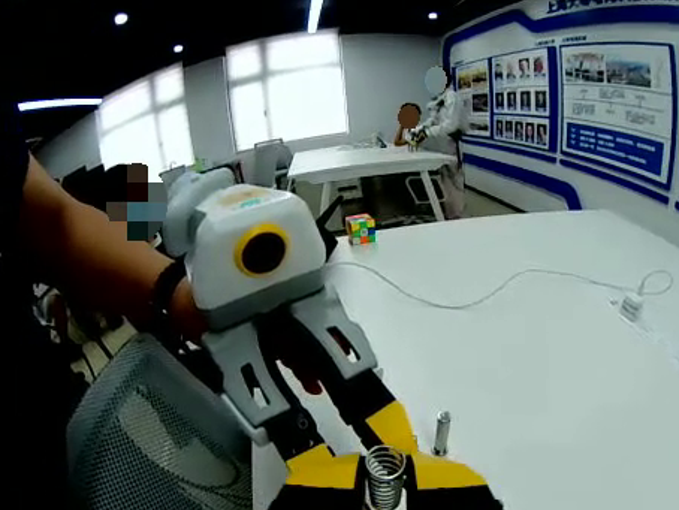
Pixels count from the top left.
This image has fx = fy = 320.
colour cube pixel:
column 362, row 229
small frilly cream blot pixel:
not in frame
depth of point column 512, row 177:
10.2 feet
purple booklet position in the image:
purple booklet not visible
deeper object, point column 613, row 205 vs point column 501, row 284:
point column 613, row 205
